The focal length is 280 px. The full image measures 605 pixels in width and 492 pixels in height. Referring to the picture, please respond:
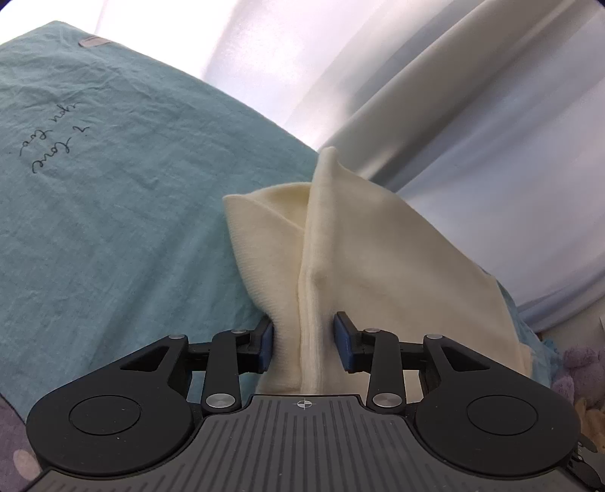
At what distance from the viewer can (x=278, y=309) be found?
0.143 m

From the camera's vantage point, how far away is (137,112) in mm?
189

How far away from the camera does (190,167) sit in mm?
195

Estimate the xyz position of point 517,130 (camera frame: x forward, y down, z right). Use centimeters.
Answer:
(29.7, -17.6, 31.1)

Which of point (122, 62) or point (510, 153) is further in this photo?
point (510, 153)

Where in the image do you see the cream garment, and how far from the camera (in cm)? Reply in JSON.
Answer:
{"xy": [363, 265], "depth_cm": 19.8}

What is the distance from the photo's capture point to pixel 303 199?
0.212 m

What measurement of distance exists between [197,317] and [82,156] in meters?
0.140

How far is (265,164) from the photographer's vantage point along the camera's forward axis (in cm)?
24.3

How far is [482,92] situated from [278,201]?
0.311 m

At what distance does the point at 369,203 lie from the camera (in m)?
0.259

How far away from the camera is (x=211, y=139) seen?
0.726 feet

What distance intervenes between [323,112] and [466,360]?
0.325 metres

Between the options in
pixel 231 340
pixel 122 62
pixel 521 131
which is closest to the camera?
pixel 231 340

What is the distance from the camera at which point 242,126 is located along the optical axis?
0.252 m

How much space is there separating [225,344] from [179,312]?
0.206 ft

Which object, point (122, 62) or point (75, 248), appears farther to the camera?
point (122, 62)

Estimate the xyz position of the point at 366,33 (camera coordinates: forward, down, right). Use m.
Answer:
(0.239, -0.239, 0.068)
